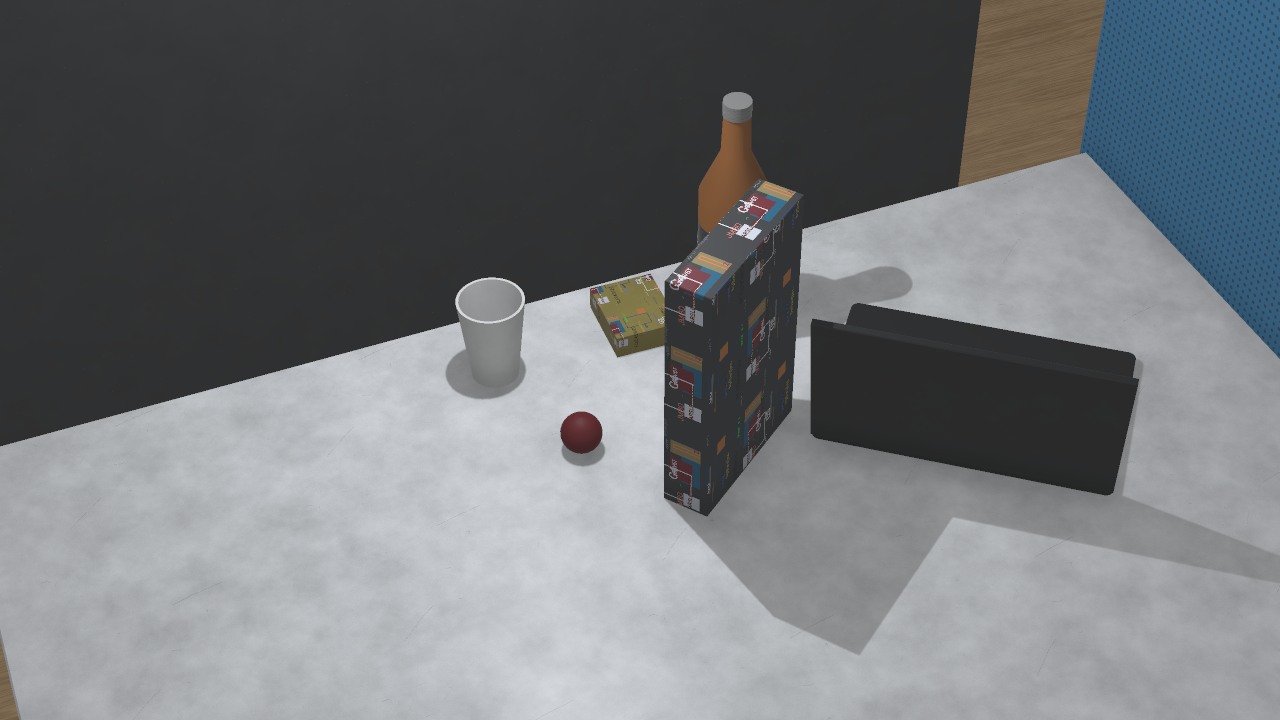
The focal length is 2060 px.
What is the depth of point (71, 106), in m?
2.273
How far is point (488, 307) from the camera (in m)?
2.203
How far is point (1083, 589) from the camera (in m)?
1.996
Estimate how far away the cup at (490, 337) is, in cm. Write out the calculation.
True span ≈ 11.6 cm
Endpoints: (490, 278), (490, 387)
Span in the image = 387 − 278 = 109 px
Distance from the camera = focal length × true span ÷ span in the image = 2060 × 11.6 ÷ 109 = 219.2 cm
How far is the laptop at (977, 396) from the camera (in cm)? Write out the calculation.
True span ≈ 31.2 cm
Endpoints: (810, 363), (1128, 426)
Span in the image = √((1128 − 810)² + (426 − 363)²) = 324 px
Distance from the camera = focal length × true span ÷ span in the image = 2060 × 31.2 ÷ 324 = 198.4 cm
